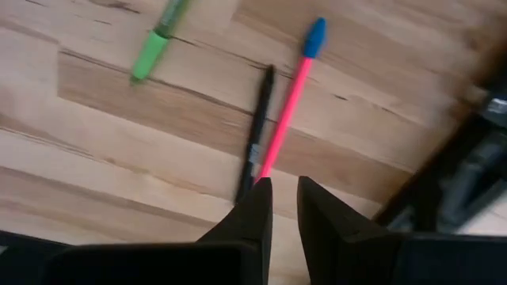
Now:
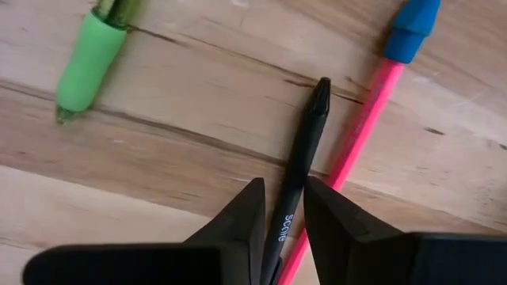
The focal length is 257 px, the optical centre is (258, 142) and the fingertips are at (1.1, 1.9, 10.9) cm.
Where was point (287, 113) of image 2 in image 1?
[252, 84]
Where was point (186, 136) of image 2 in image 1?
[195, 95]
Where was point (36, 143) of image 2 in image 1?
[115, 97]
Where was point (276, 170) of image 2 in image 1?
[248, 118]
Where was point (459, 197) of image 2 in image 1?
[363, 141]
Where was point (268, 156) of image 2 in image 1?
[242, 109]
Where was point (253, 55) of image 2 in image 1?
[232, 51]
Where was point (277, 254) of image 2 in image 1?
[250, 174]
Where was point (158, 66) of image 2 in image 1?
[182, 56]
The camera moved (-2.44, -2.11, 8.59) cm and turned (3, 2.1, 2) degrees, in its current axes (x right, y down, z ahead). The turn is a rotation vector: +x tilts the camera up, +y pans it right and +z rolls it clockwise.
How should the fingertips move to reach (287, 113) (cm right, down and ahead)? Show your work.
Match in image 1: (252, 84)
Lens distortion: small
Without the rotation = (252, 84) rotated by (-3, -2.1, -2) degrees = (241, 98)
Disparity in x = 241 - 287 = -46 px
Pixels from centre = 241 - 258 = -17 px
Depth = (focal length * move right - pixels from centre * move ahead) / disparity = (257 * (-2.44) - (-17) * 8.59) / (-46) = (-627.08 - (-146.03)) / (-46) = -481.05 / (-46) = 10.5 cm
Right of the camera = (x - centre x) * depth / focal length = (287 - 258) * 10.5 / 257 = 1.2 cm
Down from the camera = (y - centre y) * depth / focal length = (113 - 142) * 10.5 / 257 = -1.2 cm
Offset = (right, down, depth) - fingertips = (1.2, -1.2, 10.5) - (1.1, 1.9, 10.9) = (0.1, -3.1, -0.4) cm
If I closed now, would that point be between the fingertips? no
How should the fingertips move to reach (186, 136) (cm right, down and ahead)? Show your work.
Match in image 1: (195, 95)
Lens distortion: small
Without the rotation = (195, 95) rotated by (-3, -2.1, -2) degrees = (184, 111)
Disparity in y = 111 - 136 = -25 px
Pixels from centre = 111 - 142 = -31 px
Depth = (focal length * move down - pixels from centre * move ahead) / disparity = (257 * (-2.11) - (-31) * 8.59) / (-25) = (-542.27 - (-266.29)) / (-25) = -275.98 / (-25) = 11.0 cm
Right of the camera = (x - centre x) * depth / focal length = (186 - 258) * 11.0 / 257 = -3.1 cm
Down from the camera = (y - centre y) * depth / focal length = (136 - 142) * 11.0 / 257 = -0.3 cm
Offset = (right, down, depth) - fingertips = (-3.1, -0.3, 11.0) - (1.1, 1.9, 10.9) = (-4.2, -2.2, 0.1) cm
If I closed now, would that point be between the fingertips? no
